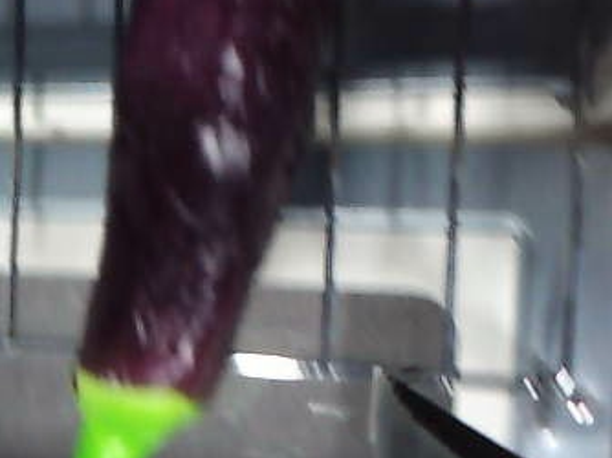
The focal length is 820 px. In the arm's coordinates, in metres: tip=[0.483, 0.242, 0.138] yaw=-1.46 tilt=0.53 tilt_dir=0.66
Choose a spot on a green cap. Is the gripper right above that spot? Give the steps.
Green cap: at (131, 416)
Spot straight below the gripper: (292, 359)
Error right in the picture ≈ -0.021 m
Error up in the picture ≈ -0.008 m
Picture right, in the arm's axes = (cos(yaw), sin(yaw)) = (cos(-1.46), sin(-1.46)) = (0.111, -0.994)
Picture up, in the arm's axes = (-sin(yaw), cos(yaw)) = (0.994, 0.111)
Move = error right × picture right + error up × picture up = -0.021 × (0.111, -0.994) + (-0.008) × (0.994, 0.111) = (-0.010, 0.020) m
New position = tip + move = (0.483, 0.242) + (-0.010, 0.020) = (0.473, 0.262) m
Distance to move = √((-0.010)² + 0.020²) = 0.022 m
Lined up (within 0.02 m)? 0.022 ≥ 0.02, so no
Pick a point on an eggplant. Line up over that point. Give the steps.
Eggplant: at (220, 48)
Spot straight below the gripper: (292, 359)
Error right in the picture ≈ -0.001 m
Error up in the picture ≈ 0.065 m
Picture right, in the arm's axes = (cos(yaw), sin(yaw)) = (cos(-1.46), sin(-1.46)) = (0.111, -0.994)
Picture up, in the arm's axes = (-sin(yaw), cos(yaw)) = (0.994, 0.111)
Move = error right × picture right + error up × picture up = -0.001 × (0.111, -0.994) + 0.065 × (0.994, 0.111) = (0.064, 0.008) m
New position = tip + move = (0.483, 0.242) + (0.064, 0.008) = (0.547, 0.250) m
Distance to move = √(0.064² + 0.008²) = 0.064 m
Lined up before the move (within 0.02 m)? 0.064 ≥ 0.02, so no
